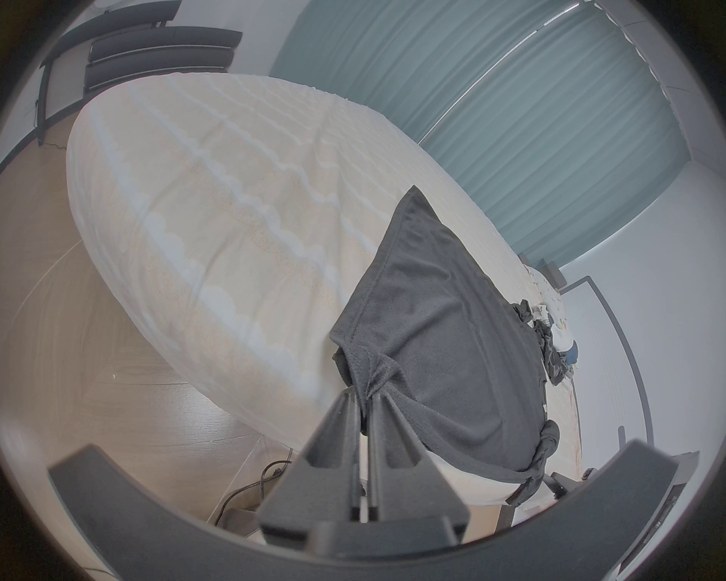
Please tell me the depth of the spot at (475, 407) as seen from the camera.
Around 18.3 centimeters.

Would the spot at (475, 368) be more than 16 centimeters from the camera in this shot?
Yes.

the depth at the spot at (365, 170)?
Around 31.9 centimeters.

